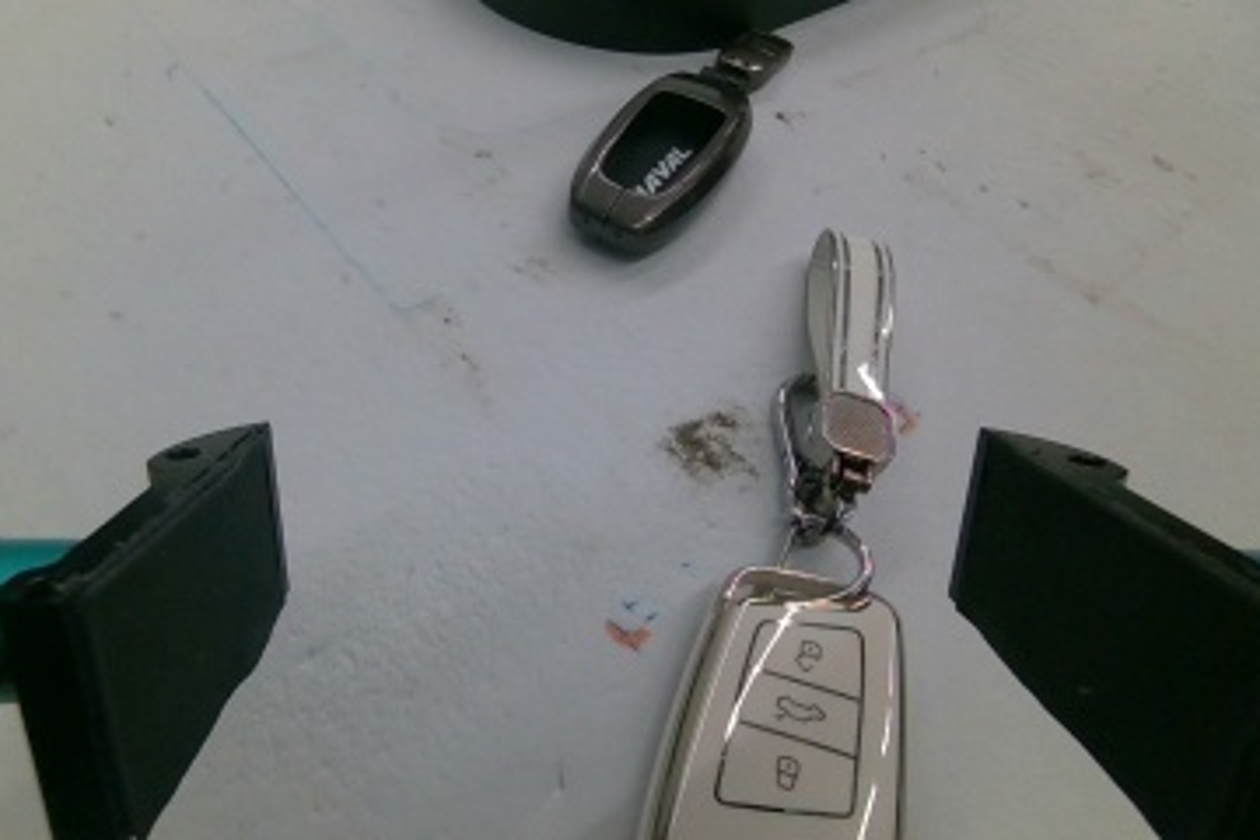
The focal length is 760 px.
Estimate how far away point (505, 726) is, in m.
0.14
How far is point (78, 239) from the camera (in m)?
0.21
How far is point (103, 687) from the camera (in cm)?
6.0
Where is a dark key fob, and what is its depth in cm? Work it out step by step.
Position in the image: (663, 152)
Edge pixels: (633, 97), (727, 171)
Apparent span = sqrt((727 - 633)**2 + (171 - 97)**2) = 120 px
Real span ~ 3.8 cm
Distance from the camera = focal length * real span / apparent span = 760 * 3.8 / 120 = 24.1 cm
